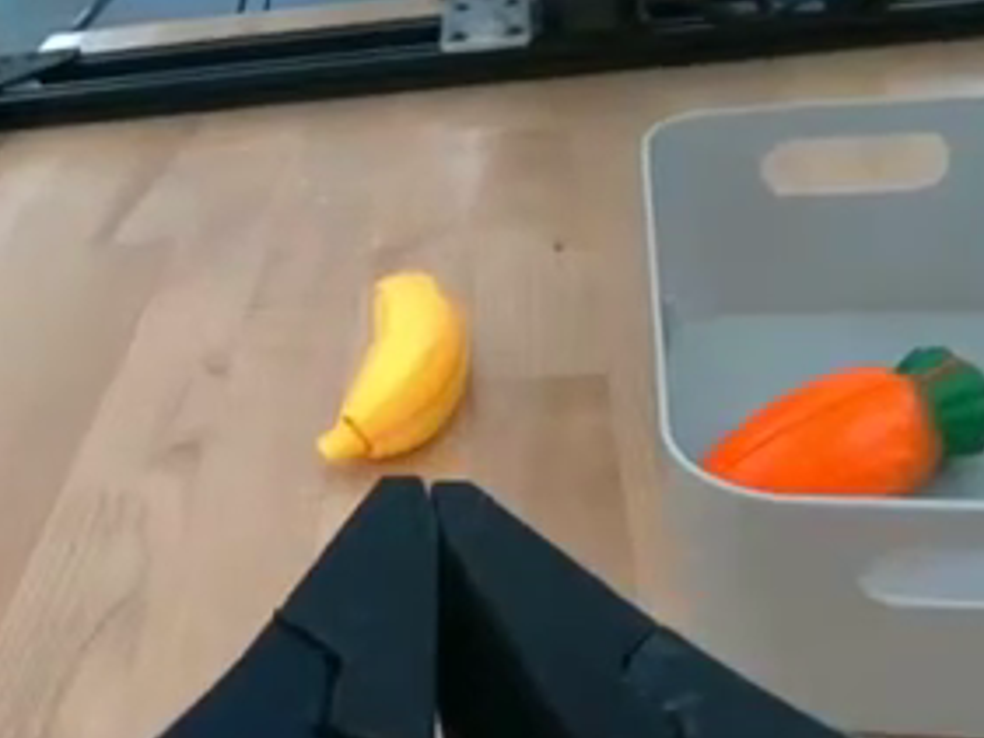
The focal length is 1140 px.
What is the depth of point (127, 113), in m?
0.67
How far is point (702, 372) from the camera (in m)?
0.39
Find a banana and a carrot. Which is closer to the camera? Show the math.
Banana: at (407, 386), depth: about 37.0 cm
Carrot: at (859, 435), depth: about 30.2 cm
Comparison: 30.2 < 37.0
Closer: carrot
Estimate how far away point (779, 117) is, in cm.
36.9
